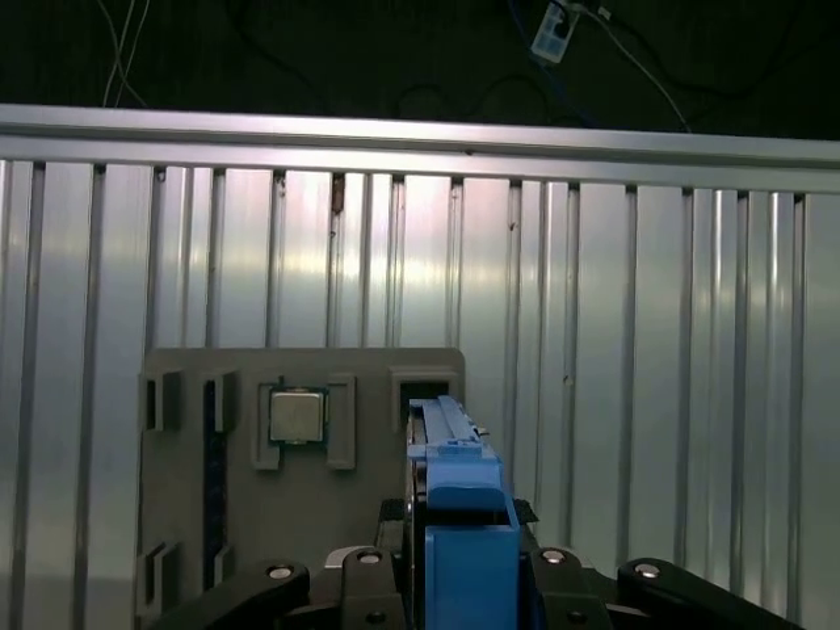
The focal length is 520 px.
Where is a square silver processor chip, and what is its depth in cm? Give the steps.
Pixel: (295, 412)
Opposite edges: (271, 416), (323, 416)
Size in pixels = 323 - 271 = 52 px
Real size ≈ 3.2 cm
Distance = focal length × real size / size in pixels = 520 × 3.2 / 52 = 32.0 cm
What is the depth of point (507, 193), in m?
0.353
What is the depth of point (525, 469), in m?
0.348
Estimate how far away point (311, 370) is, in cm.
33.5
